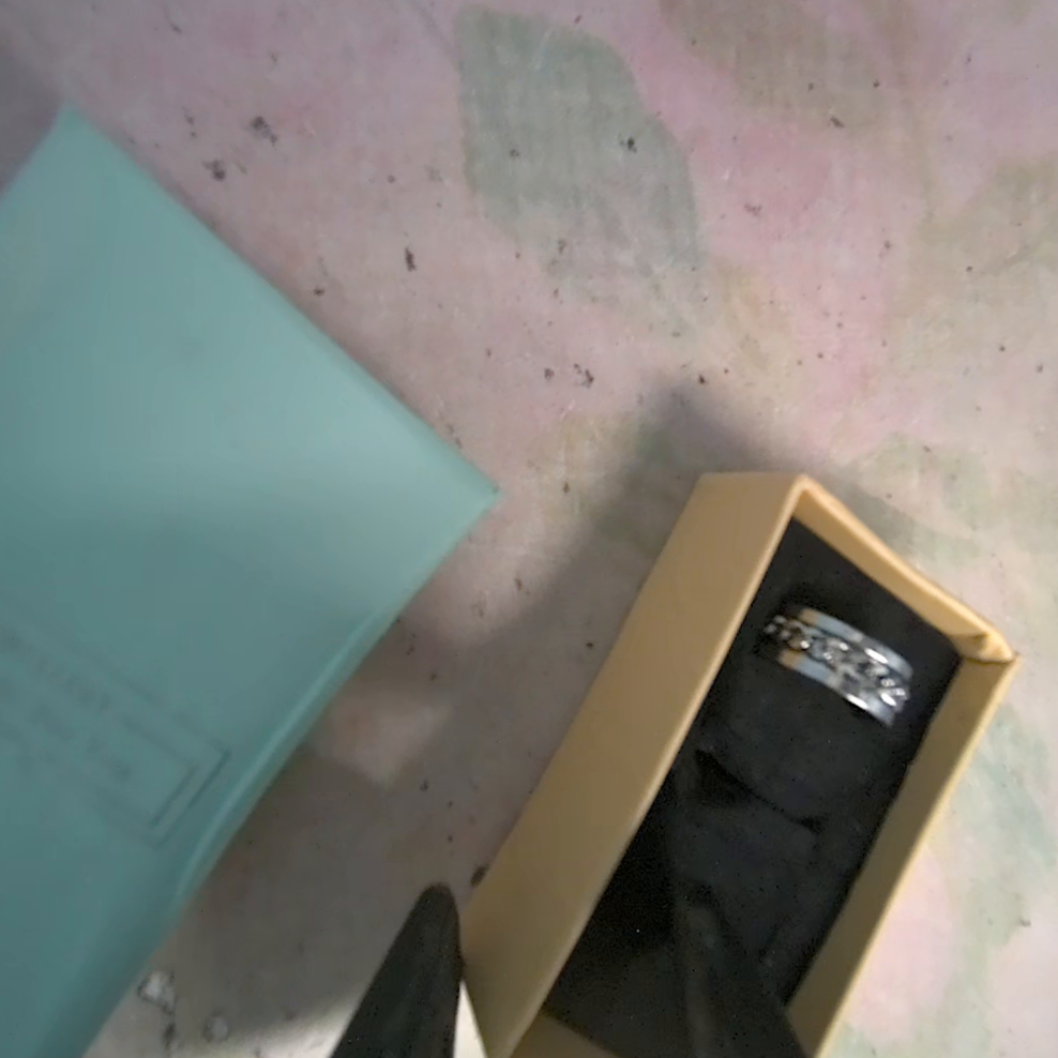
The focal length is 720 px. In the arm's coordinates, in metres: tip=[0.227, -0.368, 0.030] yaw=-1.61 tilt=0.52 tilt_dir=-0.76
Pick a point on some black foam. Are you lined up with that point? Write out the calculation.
Black foam: pixel (760, 800)
Going straight down, the gripper lands at: (565, 894)
Error right in the picture ≈ 0.027 m
Error up in the picture ≈ 0.009 m
Picture right, in the arm's axes = (cos(yaw), sin(yaw)) = (cos(-1.61), sin(-1.61)) = (-0.039, -0.999)
Picture up, in the arm's axes = (-sin(yaw), cos(yaw)) = (0.999, -0.039)
Move = error right × picture right + error up × picture up = 0.027 × (-0.039, -0.999) + 0.009 × (0.999, -0.039) = (0.008, -0.027) m
New position = tip + move = (0.227, -0.368) + (0.008, -0.027) = (0.235, -0.395) m
Length of the move = √(0.008² + (-0.027)²) = 0.028 m
Lined up (within 0.02 m)? 0.028 ≥ 0.02, so no
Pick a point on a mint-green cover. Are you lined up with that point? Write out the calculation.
Mint-green cover: pixel (5, 578)
Going straight down, the gripper lands at: (565, 894)
Error right in the picture ≈ -0.056 m
Error up in the picture ≈ 0.045 m
Picture right, in the arm's axes = (cos(yaw), sin(yaw)) = (cos(-1.61), sin(-1.61)) = (-0.039, -0.999)
Picture up, in the arm's axes = (-sin(yaw), cos(yaw)) = (0.999, -0.039)
Move = error right × picture right + error up × picture up = -0.056 × (-0.039, -0.999) + 0.045 × (0.999, -0.039) = (0.047, 0.054) m
New position = tip + move = (0.227, -0.368) + (0.047, 0.054) = (0.274, -0.314) m
Length of the move = √(0.047² + 0.054²) = 0.072 m
Lined up (within 0.02 m)? 0.072 ≥ 0.02, so no
